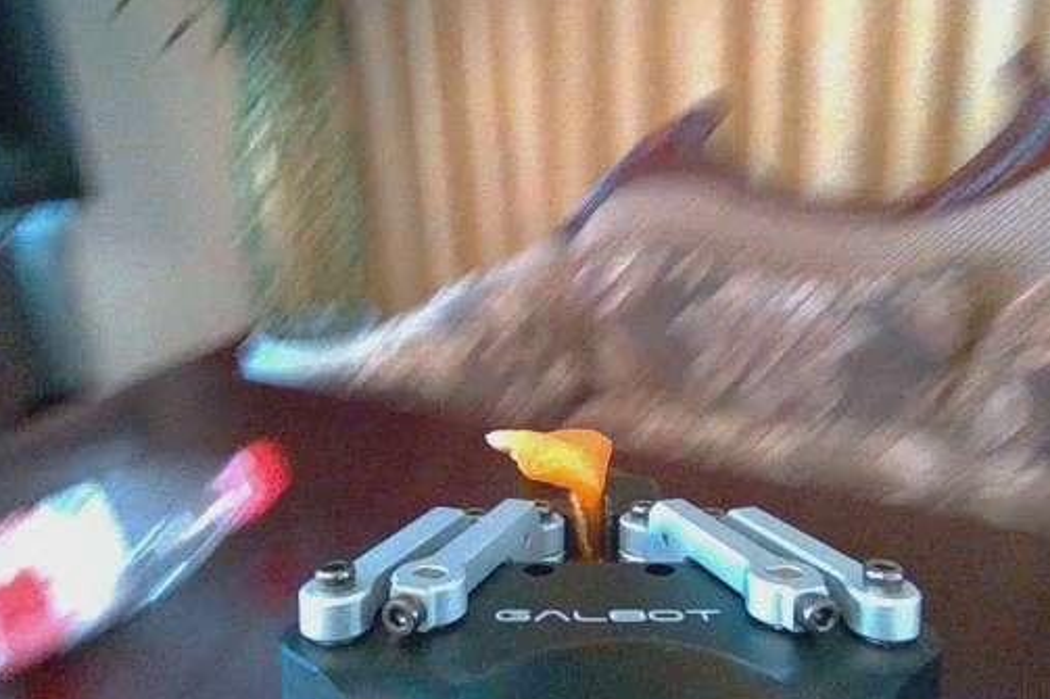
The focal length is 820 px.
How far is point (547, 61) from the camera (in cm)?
235.7
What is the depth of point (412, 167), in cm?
267.3
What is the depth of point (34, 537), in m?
0.363
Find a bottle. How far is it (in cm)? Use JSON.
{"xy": [3, 599], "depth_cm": 34.6}
